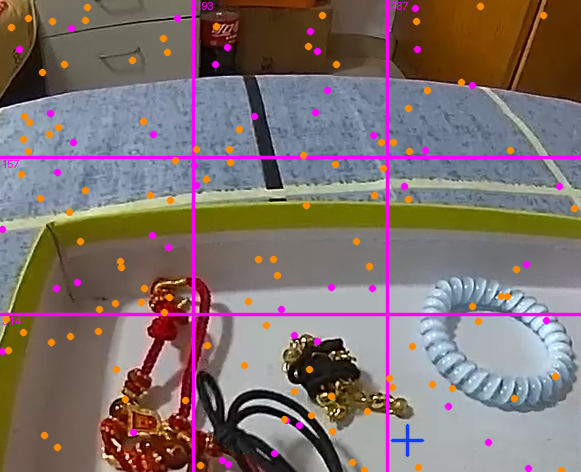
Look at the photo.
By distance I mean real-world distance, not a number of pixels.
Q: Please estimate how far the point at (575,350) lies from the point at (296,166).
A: around 14.2 centimetres
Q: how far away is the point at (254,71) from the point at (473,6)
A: around 67.1 centimetres
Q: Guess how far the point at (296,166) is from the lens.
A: around 24.2 centimetres
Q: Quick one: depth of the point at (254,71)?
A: around 154.5 centimetres
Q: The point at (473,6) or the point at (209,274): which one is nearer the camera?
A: the point at (209,274)
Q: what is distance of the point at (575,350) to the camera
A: around 16.7 centimetres
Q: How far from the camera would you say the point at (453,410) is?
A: around 14.6 centimetres
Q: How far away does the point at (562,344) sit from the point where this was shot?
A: around 15.9 centimetres
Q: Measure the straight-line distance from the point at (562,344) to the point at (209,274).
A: around 12.1 centimetres
